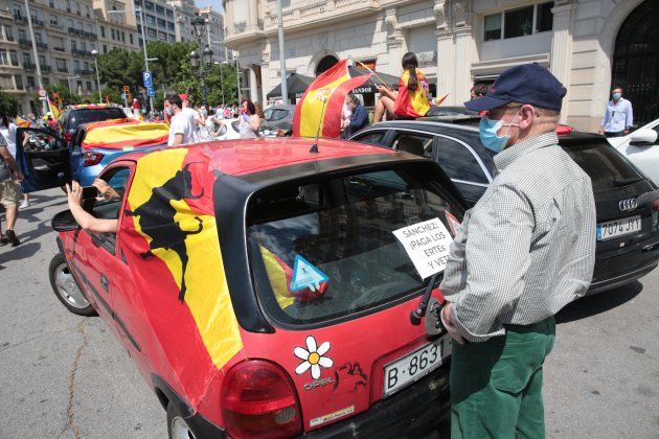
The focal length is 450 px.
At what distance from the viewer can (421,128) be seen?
4410 millimetres

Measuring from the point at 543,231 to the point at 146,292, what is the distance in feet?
5.98

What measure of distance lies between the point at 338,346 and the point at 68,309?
3.73m

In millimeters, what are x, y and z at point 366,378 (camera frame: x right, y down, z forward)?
(150, 646, 1812)

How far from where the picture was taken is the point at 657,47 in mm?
13289

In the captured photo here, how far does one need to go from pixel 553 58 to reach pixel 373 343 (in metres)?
16.3

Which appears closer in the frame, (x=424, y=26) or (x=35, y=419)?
(x=35, y=419)

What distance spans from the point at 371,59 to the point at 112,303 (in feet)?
70.7

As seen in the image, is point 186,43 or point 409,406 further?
point 186,43

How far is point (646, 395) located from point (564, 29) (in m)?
15.1

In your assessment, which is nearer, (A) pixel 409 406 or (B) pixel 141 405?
(A) pixel 409 406

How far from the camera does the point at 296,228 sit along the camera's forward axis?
6.63 feet

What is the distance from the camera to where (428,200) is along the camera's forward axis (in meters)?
2.40

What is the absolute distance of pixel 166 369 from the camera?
2.04m

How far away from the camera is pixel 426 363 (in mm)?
2049

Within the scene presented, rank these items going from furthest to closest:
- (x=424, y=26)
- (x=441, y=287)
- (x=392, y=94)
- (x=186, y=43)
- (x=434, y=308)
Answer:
(x=186, y=43) → (x=424, y=26) → (x=392, y=94) → (x=434, y=308) → (x=441, y=287)

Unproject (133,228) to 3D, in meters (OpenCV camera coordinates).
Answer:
(-1.07, 0.05, 2.44)

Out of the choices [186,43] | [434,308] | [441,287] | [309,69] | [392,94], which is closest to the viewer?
[441,287]

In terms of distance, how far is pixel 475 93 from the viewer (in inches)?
332

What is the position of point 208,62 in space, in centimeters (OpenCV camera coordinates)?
(-603, -786, 2234)

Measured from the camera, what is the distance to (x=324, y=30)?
2441cm

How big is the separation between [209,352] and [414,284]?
95 centimetres

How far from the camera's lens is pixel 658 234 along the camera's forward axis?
3.75m
